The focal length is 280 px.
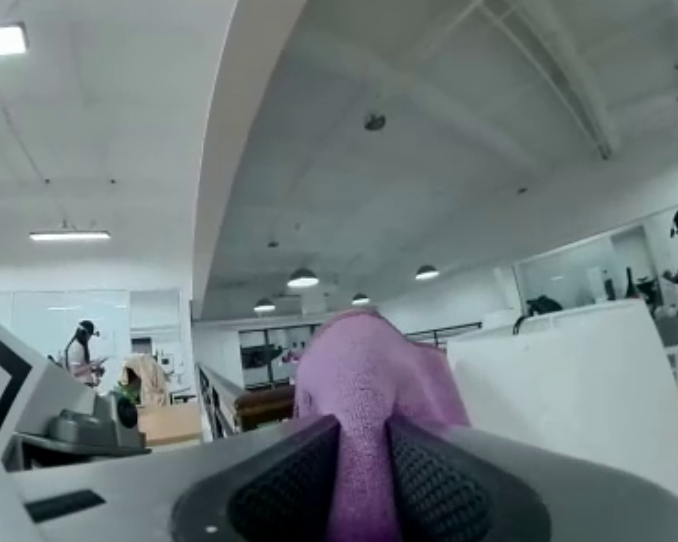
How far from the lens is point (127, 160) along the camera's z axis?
3.231 meters

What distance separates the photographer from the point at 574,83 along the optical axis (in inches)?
86.30

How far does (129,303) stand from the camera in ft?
14.319

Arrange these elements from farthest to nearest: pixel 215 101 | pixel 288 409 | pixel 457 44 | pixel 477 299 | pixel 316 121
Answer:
pixel 477 299 → pixel 316 121 → pixel 457 44 → pixel 215 101 → pixel 288 409

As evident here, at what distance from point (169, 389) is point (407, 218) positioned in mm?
5499

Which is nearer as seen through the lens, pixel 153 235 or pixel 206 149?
pixel 206 149

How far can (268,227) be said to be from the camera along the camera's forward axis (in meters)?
5.649

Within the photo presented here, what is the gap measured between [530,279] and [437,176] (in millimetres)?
3587

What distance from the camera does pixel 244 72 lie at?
966mm

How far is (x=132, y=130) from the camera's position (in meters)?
2.807

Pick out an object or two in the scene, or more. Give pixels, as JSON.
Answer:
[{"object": "shade", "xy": [585, 389]}, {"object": "cloth", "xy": [356, 374]}]

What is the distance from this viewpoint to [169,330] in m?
4.990

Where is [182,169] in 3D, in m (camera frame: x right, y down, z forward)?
(-2.287, -1.483, 3.674)

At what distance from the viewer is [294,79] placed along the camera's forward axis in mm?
2544

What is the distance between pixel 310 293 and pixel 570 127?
6.479 m

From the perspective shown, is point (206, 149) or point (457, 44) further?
point (457, 44)

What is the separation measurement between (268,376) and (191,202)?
167.55 inches

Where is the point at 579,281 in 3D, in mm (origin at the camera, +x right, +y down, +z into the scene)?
(5238, 172, 4773)
